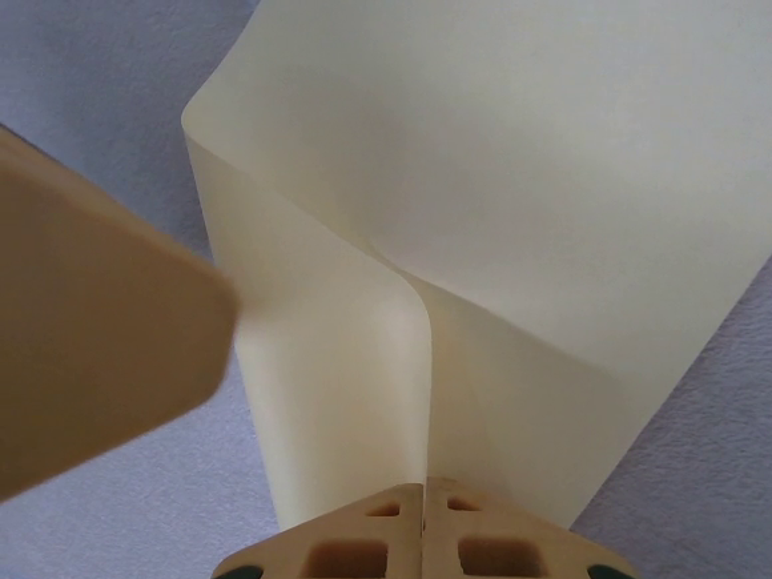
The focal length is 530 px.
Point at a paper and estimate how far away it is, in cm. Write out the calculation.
Position in the image: (489, 216)
Opposite edges: (220, 263), (760, 263)
Size in the image = 760 - 220 = 540 px
True size ~ 9.6 cm
Depth = focal length * true size / size in the image = 530 * 9.6 / 540 = 9.4 cm
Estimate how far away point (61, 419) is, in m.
0.046
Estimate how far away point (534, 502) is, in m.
0.088
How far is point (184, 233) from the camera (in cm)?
11.1
